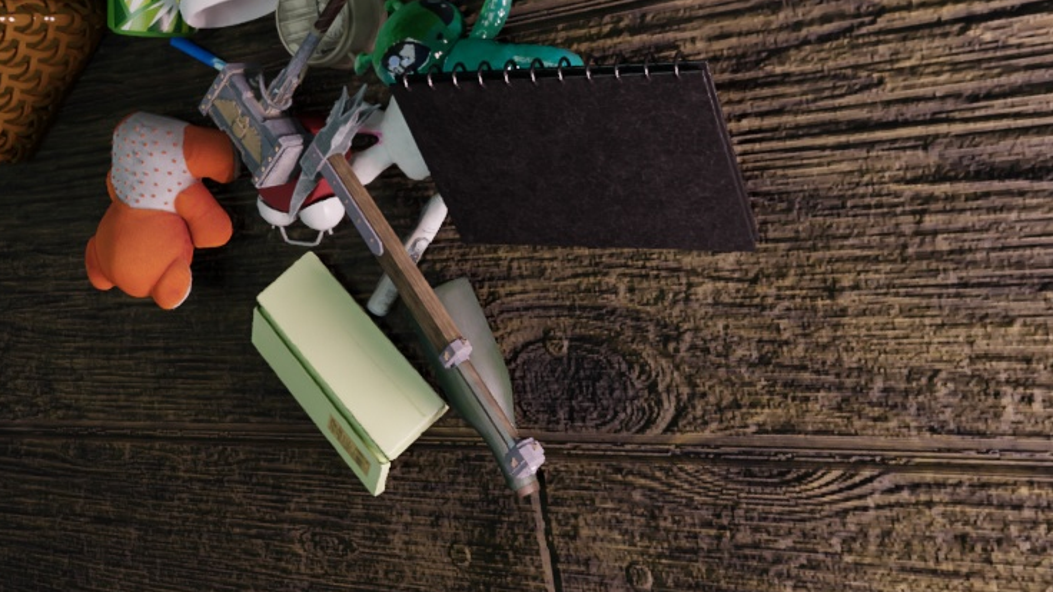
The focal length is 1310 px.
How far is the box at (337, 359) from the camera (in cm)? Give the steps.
Edge pixels: (268, 285), (408, 446)
Real span across the line of sight ≈ 18.3 cm
Apparent span = √((408 − 268)² + (446 − 285)²) = 213 px
Depth = focal length × real span / apparent span = 1310 × 18.3 / 213 = 112.5 cm
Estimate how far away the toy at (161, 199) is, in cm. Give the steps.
Edge pixels: (188, 122), (145, 298)
Real span across the line of sight ≈ 16.9 cm
Apparent span = √((188 − 145)² + (298 − 122)²) = 181 px
Depth = focal length × real span / apparent span = 1310 × 16.9 / 181 = 122.3 cm
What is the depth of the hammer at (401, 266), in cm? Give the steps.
Edge pixels: (334, 107), (528, 494)
Real span across the line of sight ≈ 33.1 cm
Apparent span = √((528 − 334)² + (494 − 107)²) = 433 px
Depth = focal length × real span / apparent span = 1310 × 33.1 / 433 = 100.1 cm
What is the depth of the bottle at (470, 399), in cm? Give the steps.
Edge pixels: (435, 286), (522, 495)
Real span across the line of sight ≈ 17.8 cm
Apparent span = √((522 − 435)² + (495 − 286)²) = 226 px
Depth = focal length × real span / apparent span = 1310 × 17.8 / 226 = 103.2 cm
